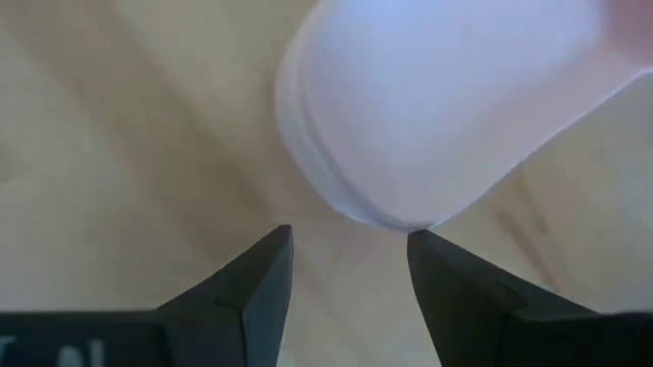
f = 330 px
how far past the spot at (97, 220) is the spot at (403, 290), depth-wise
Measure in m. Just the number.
0.033
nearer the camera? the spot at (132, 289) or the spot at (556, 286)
spot at (132, 289)
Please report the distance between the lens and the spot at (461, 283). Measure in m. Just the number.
0.071
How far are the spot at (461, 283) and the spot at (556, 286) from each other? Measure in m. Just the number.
0.131
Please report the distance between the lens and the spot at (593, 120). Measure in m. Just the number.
0.162
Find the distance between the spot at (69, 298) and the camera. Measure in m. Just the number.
0.108
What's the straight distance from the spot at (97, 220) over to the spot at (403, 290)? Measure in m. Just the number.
0.119
